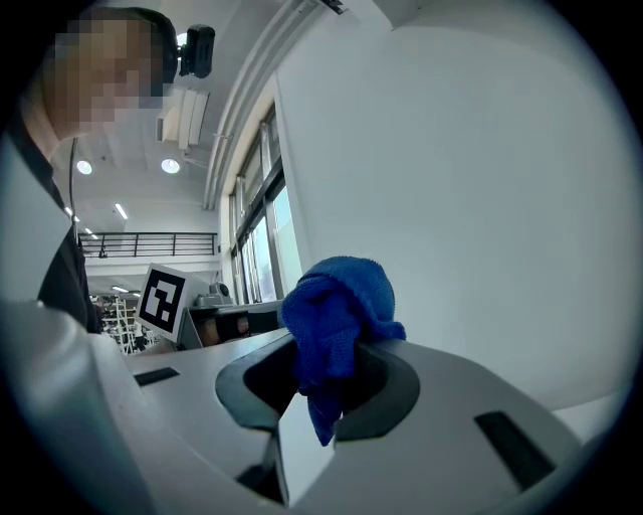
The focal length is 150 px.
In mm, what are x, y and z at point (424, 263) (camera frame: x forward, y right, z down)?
(411, 314, 26)

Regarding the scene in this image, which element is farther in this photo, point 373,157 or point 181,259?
point 181,259

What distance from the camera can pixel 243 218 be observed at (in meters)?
2.485

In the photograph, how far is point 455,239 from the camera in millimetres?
341

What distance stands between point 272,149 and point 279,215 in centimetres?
138.4

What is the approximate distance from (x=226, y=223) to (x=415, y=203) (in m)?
4.526

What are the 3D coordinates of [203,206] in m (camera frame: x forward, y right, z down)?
(4.258, -4.015, -1.625)

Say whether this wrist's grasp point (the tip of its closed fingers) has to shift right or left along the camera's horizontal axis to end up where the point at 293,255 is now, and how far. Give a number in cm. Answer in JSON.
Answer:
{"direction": "left", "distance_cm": 28.0}

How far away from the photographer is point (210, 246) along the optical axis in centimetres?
421.5

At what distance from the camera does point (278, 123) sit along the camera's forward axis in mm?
1096

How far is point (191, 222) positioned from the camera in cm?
393.8

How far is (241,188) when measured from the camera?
336.0cm

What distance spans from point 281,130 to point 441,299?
1.536 meters

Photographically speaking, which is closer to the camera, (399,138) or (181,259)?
(399,138)

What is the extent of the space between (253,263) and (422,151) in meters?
2.481

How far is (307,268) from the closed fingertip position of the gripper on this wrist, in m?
0.698

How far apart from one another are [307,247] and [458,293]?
679 mm

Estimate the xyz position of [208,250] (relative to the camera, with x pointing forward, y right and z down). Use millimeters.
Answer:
(4152, -3586, -113)

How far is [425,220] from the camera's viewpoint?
0.404 meters

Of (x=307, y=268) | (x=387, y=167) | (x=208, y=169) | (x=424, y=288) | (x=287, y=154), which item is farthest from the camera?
(x=208, y=169)

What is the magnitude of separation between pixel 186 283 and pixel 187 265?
5.209 meters

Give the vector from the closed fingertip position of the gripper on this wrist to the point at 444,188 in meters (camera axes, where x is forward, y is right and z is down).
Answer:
(0.245, 0.367, -0.246)

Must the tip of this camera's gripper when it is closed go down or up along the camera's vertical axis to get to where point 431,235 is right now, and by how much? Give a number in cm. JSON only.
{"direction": "up", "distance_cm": 10.9}

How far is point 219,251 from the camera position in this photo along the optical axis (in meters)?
3.586

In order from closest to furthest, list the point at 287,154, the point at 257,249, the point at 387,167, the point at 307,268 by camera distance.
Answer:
the point at 387,167, the point at 307,268, the point at 287,154, the point at 257,249

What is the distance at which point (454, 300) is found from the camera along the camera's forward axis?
1.116 ft

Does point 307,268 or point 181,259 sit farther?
point 181,259
